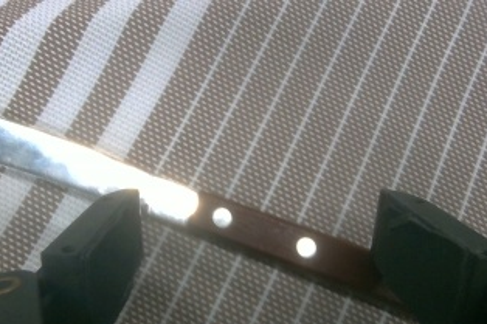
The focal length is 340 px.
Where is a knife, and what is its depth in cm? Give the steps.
Pixel: (326, 258)
Edge pixels: (144, 214), (157, 178)
Size in the image = sqrt((157 - 144)**2 + (214 - 178)**2) = 38 px
True size ~ 1.3 cm
Distance from the camera = focal length * true size / size in the image = 340 * 1.3 / 38 = 11.6 cm
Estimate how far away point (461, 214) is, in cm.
11.9
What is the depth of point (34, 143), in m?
0.12
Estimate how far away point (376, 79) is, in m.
0.13
